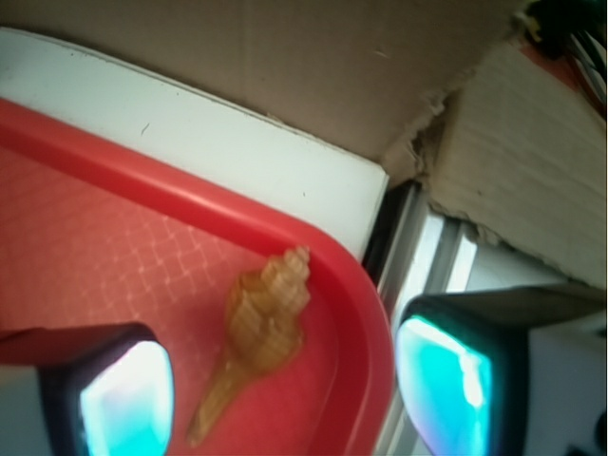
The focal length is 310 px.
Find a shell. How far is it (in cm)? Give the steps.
Location: (259, 333)
Edges: (227, 340), (290, 359)
Size in pixels = √((290 - 227)² + (359 - 340)²) = 66 px
Real size ≈ 2.4 cm
Depth = focal length · real size / size in pixels = 310 · 2.4 / 66 = 11.3 cm
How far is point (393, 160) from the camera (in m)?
0.138
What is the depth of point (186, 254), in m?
0.129
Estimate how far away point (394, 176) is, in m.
0.145
